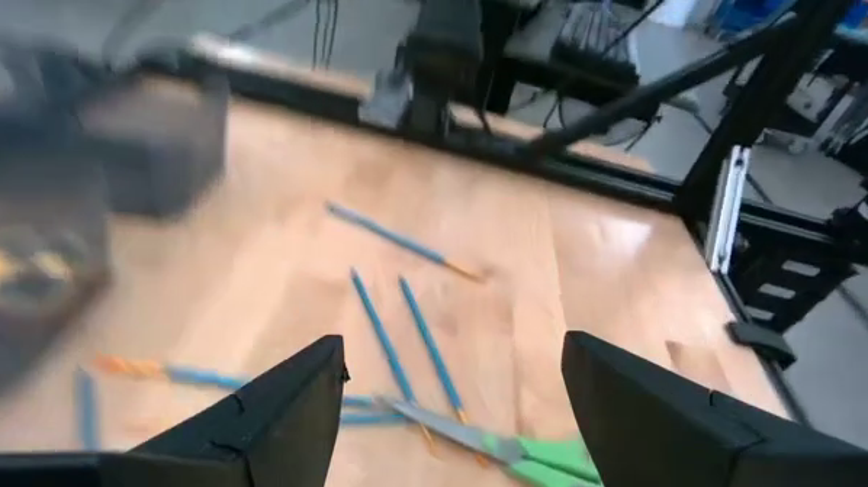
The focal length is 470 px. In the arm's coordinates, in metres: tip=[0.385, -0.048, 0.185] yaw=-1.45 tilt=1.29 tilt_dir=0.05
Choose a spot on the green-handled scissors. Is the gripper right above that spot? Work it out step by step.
Green-handled scissors: at (534, 458)
Going straight down, the gripper lands: below the picture
Gap right in the picture: about 0.111 m
Gap up in the picture: about 0.086 m
Picture right, in the arm's axes = (cos(yaw), sin(yaw)) = (cos(-1.45), sin(-1.45)) = (0.121, -0.993)
Picture up, in the arm's axes = (-sin(yaw), cos(yaw)) = (0.993, 0.121)
Move = gap right * picture right + gap up * picture up = 0.111 * (0.121, -0.993) + 0.086 * (0.993, 0.121) = (0.099, -0.100) m
New position = tip + move = (0.385, -0.048) + (0.099, -0.100) = (0.484, -0.148) m
Length of the move = sqrt(0.099^2 + (-0.100)^2) = 0.141 m
Lined up (within 0.02 m)? 0.141 >= 0.02, so no
